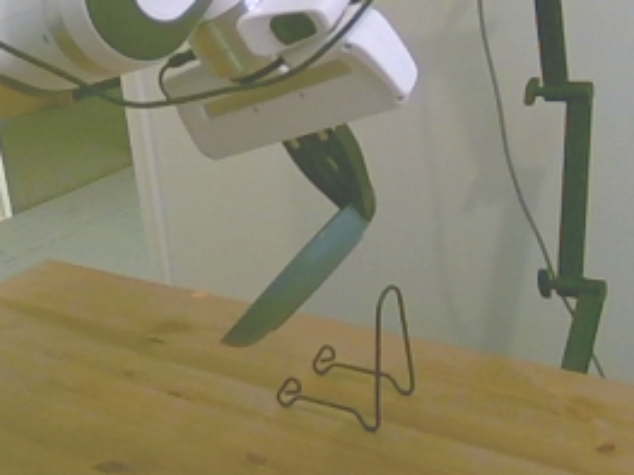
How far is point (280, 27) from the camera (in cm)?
66.5
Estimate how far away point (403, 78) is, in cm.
67.3
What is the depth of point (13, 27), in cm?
66.3
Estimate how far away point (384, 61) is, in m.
0.663
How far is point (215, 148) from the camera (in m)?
0.791
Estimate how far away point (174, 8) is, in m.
0.609
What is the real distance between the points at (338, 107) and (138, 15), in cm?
19.0
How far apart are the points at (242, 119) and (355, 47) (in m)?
0.131
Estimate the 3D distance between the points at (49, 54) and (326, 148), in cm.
23.6
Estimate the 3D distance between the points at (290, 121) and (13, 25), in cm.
22.5
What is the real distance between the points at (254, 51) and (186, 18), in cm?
8.5
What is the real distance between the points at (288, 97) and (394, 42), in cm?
9.2
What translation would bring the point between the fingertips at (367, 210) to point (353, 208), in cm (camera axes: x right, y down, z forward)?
-1.4, -0.3, -1.0
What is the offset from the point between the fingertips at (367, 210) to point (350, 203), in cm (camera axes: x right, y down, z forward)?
-1.6, -0.7, -1.2
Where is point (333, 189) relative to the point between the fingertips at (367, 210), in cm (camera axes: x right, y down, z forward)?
-3.0, -1.9, -1.4
